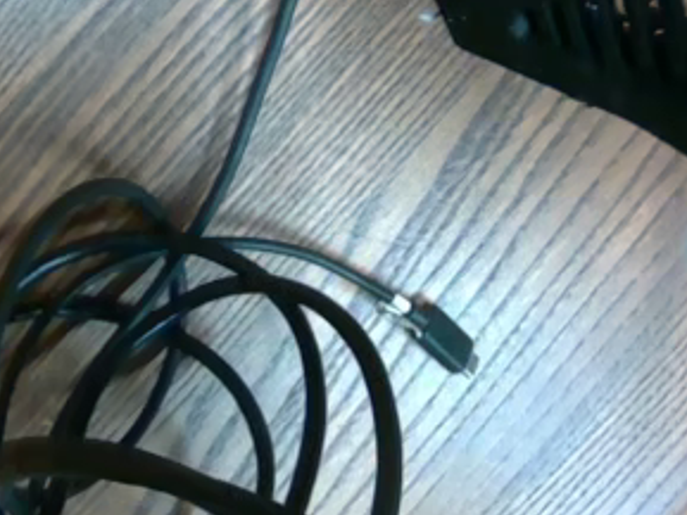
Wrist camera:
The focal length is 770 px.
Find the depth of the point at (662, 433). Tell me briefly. The point at (662, 433) lies at roughly 29.1 centimeters from the camera.
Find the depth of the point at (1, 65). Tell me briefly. The point at (1, 65) lies at roughly 18.4 centimeters from the camera.
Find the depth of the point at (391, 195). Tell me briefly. The point at (391, 195) lies at roughly 23.0 centimeters from the camera.
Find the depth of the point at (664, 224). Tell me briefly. The point at (664, 224) lies at roughly 26.5 centimeters from the camera.
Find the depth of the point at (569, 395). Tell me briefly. The point at (569, 395) lies at roughly 27.2 centimeters from the camera.
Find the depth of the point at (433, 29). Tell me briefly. The point at (433, 29) lies at roughly 22.1 centimeters from the camera.
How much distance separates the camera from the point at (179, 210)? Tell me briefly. The point at (179, 210) has a depth from the camera of 20.9 centimeters.
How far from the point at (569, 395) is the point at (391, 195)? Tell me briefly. The straight-line distance between the point at (391, 195) and the point at (569, 395) is 9.9 centimeters.
